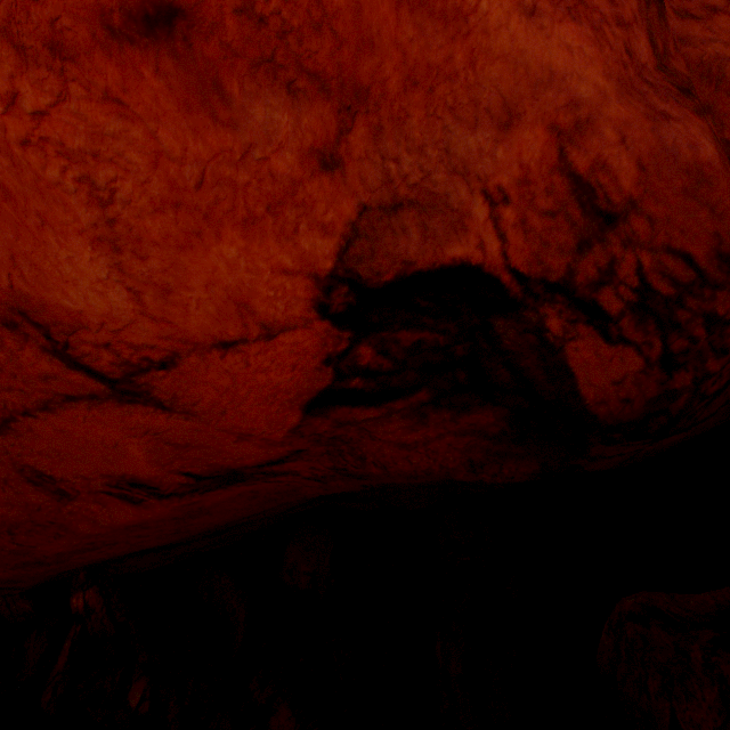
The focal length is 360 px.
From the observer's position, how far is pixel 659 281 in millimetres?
2986

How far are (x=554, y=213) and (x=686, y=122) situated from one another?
3.81 feet

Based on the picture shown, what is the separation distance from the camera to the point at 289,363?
8.99 ft

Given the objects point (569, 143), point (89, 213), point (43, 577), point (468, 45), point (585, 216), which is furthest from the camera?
point (43, 577)

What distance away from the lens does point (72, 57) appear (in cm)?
150

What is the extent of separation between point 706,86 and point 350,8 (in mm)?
3296

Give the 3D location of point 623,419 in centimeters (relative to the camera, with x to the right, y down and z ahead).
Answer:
(250, 53, 354)

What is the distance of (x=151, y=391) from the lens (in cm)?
262

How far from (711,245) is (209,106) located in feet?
12.0

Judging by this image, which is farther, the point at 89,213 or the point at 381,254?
the point at 381,254

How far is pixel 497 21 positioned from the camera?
1.96 meters

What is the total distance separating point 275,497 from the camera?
4.75 m

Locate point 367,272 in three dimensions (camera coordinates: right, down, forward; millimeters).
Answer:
(20, -639, 2508)

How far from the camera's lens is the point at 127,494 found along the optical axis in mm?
3383

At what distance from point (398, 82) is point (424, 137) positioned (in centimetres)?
32

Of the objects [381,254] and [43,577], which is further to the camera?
[43,577]

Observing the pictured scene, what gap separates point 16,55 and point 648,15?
12.5 ft

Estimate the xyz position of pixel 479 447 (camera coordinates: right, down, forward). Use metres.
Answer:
(1.21, 0.87, 3.84)

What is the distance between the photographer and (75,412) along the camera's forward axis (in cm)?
261

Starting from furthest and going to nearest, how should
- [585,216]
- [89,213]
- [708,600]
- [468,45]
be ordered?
[708,600] > [585,216] > [468,45] > [89,213]

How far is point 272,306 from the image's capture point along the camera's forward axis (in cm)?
243

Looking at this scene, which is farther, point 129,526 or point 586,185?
point 129,526

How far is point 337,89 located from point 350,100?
0.09m
